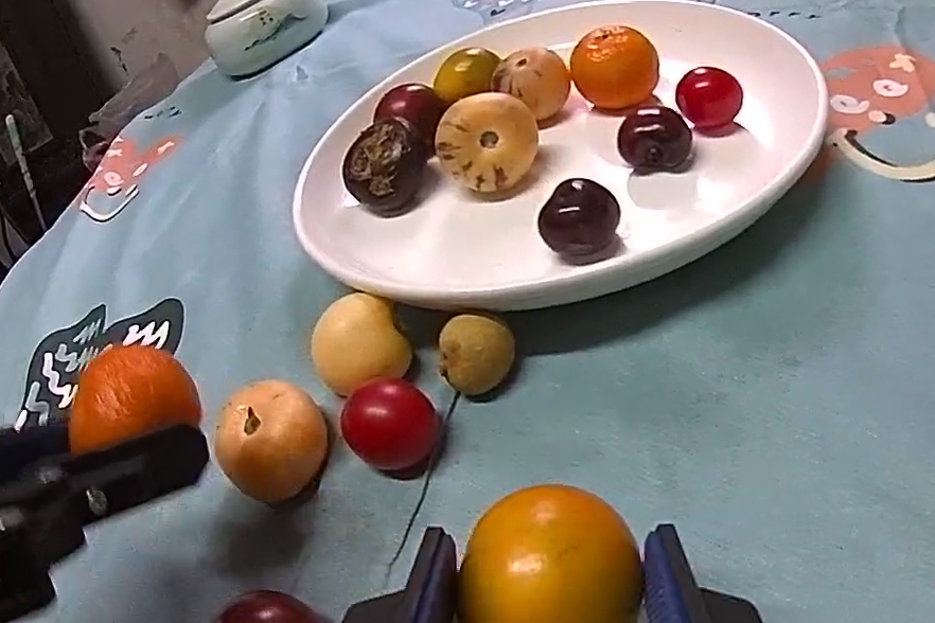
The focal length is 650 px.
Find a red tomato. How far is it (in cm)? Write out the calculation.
Location: (391, 422)
Opposite edges: (355, 389), (430, 464)
Size in pixels = √((430 − 355)² + (464 − 389)²) = 106 px
Actual size ≈ 3.5 cm
Distance from the camera = focal length × actual size ÷ size in pixels = 650 × 3.5 ÷ 106 = 21.5 cm
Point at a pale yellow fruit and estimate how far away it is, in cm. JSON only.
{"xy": [359, 341], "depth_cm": 22.6}
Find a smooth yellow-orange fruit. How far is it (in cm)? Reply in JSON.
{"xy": [551, 598], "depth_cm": 10.7}
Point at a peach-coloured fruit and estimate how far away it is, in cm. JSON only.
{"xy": [268, 454], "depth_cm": 20.8}
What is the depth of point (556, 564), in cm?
10.9
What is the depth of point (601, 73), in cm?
29.4
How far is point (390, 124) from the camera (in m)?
0.293
